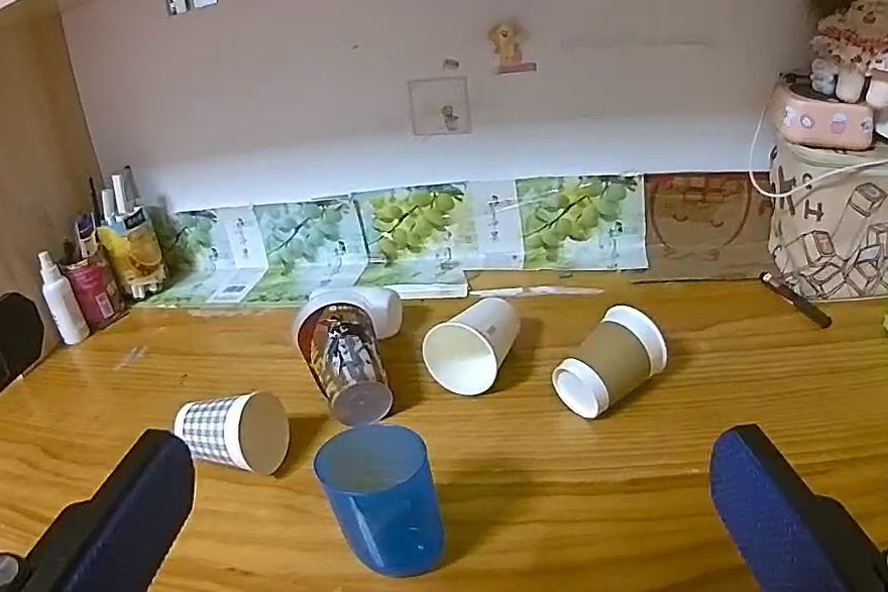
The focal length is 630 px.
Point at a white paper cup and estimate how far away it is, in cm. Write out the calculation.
Location: (471, 343)
Opposite edges: (436, 325), (506, 359)
Span in the image = √((506 - 436)² + (359 - 325)²) = 78 px
Physical span ≈ 6.8 cm
Depth = focal length × physical span / span in the image = 630 × 6.8 / 78 = 54.9 cm
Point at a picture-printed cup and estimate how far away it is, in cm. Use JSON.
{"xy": [347, 358], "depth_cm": 52.6}
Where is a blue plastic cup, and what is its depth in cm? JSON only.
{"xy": [382, 499], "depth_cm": 33.8}
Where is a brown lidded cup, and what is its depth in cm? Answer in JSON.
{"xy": [609, 358], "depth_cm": 48.7}
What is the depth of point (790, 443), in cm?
42.6
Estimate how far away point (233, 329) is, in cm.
71.9
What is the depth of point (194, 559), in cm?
40.6
